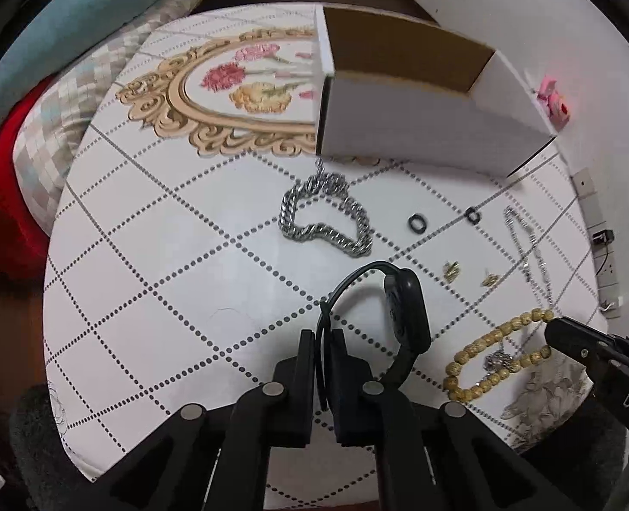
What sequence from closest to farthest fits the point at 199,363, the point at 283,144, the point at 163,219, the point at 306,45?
the point at 199,363
the point at 163,219
the point at 283,144
the point at 306,45

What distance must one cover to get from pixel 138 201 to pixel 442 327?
0.231 metres

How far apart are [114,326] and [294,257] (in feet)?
0.438

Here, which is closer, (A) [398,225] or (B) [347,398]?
(B) [347,398]

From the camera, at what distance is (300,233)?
160 millimetres

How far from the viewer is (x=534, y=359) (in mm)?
130

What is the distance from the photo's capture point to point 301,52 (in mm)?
217

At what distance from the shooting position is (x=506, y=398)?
0.140 m

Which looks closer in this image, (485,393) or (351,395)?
(351,395)

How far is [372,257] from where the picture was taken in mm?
162

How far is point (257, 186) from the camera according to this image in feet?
0.556

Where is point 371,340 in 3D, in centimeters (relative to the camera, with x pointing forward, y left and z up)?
(14.8, -3.4, -5.0)

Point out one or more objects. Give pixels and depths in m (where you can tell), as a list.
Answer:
- chunky silver chain [323,218]
- black watch [405,315]: 0.120 m

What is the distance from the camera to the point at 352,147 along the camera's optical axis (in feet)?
0.559

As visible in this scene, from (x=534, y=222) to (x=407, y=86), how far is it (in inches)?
7.09

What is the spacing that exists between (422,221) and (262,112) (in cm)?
14.9

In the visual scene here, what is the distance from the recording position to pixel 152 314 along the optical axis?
14.2cm

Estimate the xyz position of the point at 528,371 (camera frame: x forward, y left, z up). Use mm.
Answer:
(146, -173, -91)
